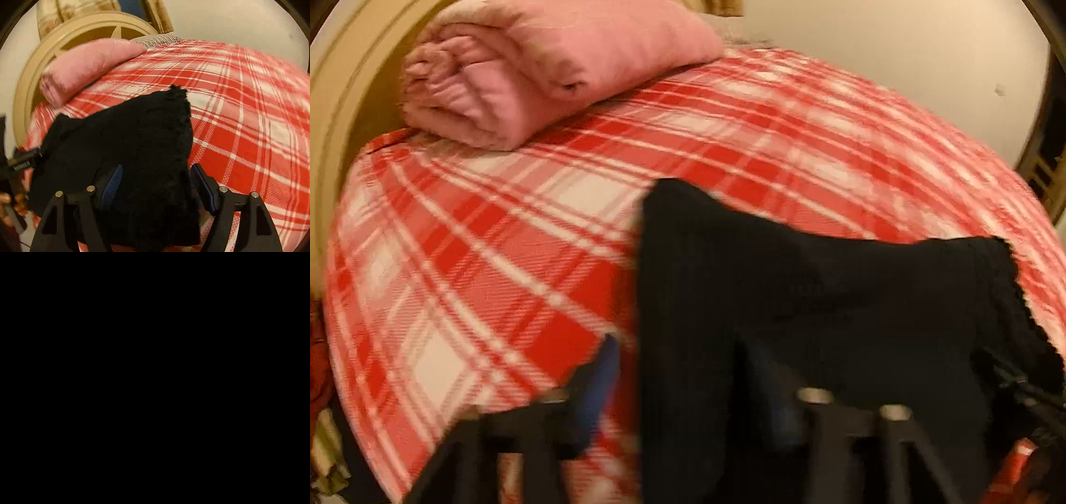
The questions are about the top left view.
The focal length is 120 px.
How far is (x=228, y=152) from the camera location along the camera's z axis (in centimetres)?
11.3

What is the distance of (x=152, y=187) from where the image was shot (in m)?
0.098

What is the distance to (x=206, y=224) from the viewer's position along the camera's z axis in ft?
0.236

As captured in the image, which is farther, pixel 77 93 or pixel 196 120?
pixel 77 93

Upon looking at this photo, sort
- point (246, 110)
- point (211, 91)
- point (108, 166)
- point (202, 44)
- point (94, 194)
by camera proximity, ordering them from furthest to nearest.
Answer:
point (202, 44), point (211, 91), point (246, 110), point (108, 166), point (94, 194)

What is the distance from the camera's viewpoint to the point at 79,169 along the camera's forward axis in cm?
12.4

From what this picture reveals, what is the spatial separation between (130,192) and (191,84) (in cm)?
22.3

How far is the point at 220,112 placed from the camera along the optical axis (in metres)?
0.155

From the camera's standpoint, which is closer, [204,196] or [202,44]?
[204,196]

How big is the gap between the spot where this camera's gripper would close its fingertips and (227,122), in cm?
10.9

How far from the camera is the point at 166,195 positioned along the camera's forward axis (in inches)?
3.64

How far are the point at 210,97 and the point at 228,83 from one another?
8.3cm

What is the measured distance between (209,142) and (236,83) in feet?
0.614

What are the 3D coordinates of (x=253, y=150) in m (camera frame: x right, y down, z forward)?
(0.115, 0.021, 0.106)

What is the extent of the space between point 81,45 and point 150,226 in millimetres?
672

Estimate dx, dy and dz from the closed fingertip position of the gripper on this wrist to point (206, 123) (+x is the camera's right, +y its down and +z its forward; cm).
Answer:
(6.5, -4.9, 1.8)

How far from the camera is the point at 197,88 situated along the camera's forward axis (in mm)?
208

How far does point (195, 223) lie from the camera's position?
7.3 centimetres

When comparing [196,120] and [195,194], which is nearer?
[195,194]

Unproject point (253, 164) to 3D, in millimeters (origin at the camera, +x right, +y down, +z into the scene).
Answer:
(107, 35, 96)

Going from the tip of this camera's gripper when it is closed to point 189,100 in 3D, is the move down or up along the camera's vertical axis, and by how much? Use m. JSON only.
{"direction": "up", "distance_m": 0.090}

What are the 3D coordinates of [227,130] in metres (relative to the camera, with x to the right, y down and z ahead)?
(0.091, -0.004, 0.133)

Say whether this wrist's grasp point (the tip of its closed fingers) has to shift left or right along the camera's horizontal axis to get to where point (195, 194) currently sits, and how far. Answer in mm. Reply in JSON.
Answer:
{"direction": "right", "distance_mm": 34}

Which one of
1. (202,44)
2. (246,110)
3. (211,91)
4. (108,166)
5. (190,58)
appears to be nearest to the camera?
(108,166)

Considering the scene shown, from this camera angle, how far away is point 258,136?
11.5cm

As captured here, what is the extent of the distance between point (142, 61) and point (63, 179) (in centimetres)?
49.6

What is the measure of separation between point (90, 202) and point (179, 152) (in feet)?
0.305
